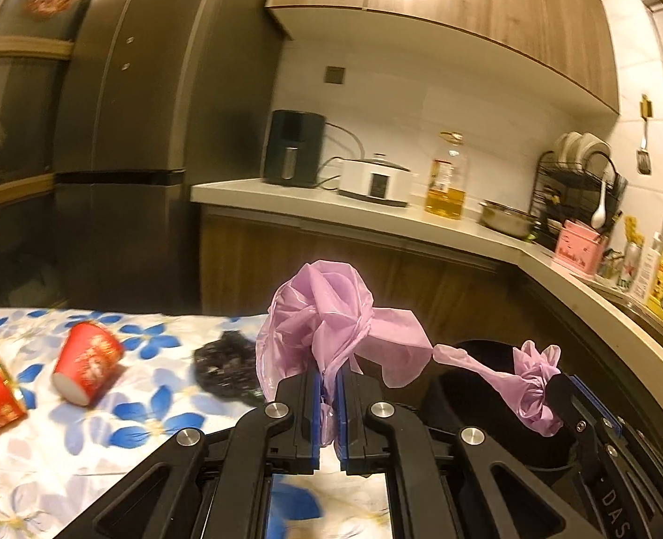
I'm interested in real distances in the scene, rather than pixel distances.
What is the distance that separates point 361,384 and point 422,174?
1280 millimetres

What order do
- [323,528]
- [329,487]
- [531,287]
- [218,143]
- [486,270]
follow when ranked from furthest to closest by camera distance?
[218,143]
[486,270]
[531,287]
[329,487]
[323,528]

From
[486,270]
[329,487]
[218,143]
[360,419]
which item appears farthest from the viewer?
[218,143]

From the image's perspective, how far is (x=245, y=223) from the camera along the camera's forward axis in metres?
0.81

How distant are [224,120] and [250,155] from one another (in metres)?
0.29

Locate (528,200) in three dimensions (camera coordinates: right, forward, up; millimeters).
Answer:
(974, 1164, 355)

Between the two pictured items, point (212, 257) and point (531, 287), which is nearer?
point (531, 287)

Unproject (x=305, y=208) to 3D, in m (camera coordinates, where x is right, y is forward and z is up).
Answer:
(-0.070, 0.763, 0.164)

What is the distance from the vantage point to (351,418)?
0.07m

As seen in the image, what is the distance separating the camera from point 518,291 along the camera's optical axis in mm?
709

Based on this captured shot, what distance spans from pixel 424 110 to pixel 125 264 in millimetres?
1338

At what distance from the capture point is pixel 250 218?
0.81 meters

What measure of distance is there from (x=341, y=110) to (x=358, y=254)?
0.77 m

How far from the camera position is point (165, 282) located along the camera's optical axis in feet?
2.52

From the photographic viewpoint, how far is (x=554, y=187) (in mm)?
1087

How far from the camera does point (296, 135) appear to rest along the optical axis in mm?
1015

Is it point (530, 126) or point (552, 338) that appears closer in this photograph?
point (552, 338)

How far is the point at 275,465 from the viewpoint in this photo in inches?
2.49

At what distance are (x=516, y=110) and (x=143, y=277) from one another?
170.8 centimetres

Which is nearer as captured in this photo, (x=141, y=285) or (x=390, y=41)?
(x=141, y=285)

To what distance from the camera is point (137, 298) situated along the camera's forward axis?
2.634ft

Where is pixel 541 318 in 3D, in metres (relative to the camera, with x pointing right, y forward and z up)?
(0.521, 0.572, -0.115)

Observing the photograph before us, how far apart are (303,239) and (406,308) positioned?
36.1 centimetres
